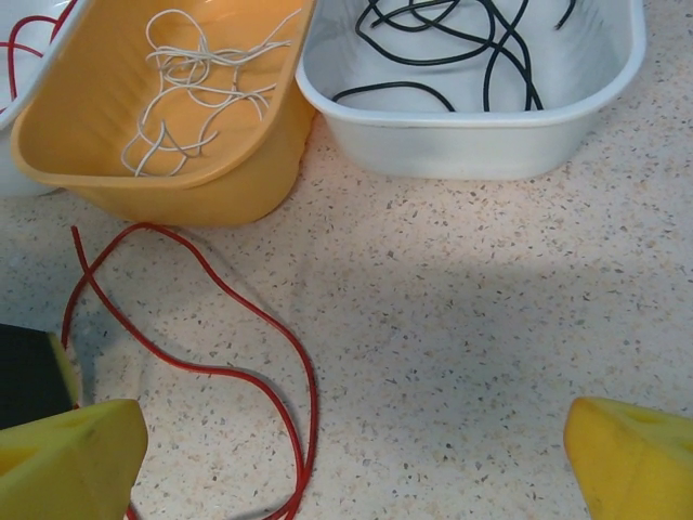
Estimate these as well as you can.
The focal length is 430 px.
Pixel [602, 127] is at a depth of 24.3 cm.
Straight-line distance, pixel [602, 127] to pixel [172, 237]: 26.5 cm.
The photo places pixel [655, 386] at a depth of 18.3 cm.
